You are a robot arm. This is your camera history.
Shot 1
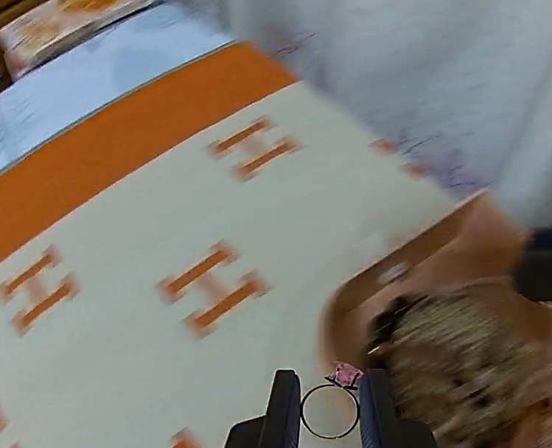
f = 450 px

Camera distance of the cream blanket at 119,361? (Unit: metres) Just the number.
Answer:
0.233
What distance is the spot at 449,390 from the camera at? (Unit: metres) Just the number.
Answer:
0.187
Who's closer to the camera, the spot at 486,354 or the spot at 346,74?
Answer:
spot at 486,354
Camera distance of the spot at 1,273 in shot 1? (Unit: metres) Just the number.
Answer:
0.265
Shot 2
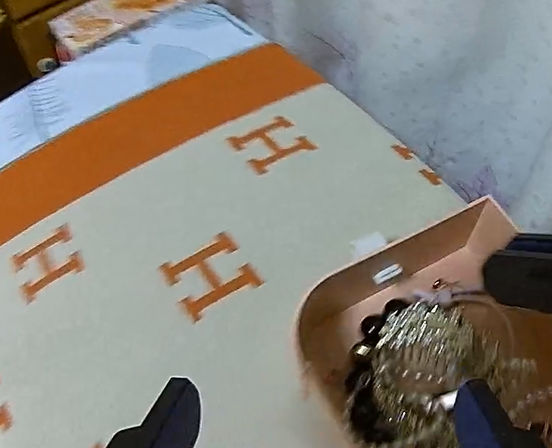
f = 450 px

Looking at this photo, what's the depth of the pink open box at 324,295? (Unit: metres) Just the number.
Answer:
0.207
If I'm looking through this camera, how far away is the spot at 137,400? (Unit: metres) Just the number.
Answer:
0.219
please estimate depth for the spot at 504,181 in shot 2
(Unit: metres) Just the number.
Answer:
0.431
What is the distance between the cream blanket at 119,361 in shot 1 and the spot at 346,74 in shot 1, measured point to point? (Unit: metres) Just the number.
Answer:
0.325
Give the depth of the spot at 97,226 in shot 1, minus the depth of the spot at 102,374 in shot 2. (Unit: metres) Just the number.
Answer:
0.054
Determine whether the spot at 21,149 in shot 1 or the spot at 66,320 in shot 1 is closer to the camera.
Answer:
spot at 66,320 in shot 1
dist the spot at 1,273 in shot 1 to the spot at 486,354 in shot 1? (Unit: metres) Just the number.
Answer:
0.292
